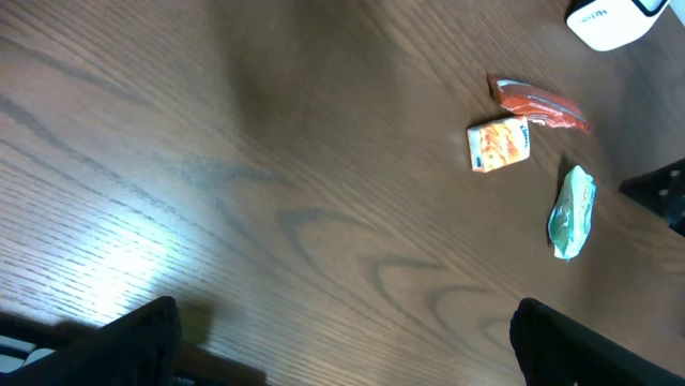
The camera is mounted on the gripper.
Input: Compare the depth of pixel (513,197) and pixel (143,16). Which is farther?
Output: Pixel (513,197).
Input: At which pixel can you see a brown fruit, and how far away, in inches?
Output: No brown fruit in view.
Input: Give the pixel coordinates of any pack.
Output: (571,212)
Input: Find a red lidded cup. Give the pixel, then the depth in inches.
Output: No red lidded cup in this image.
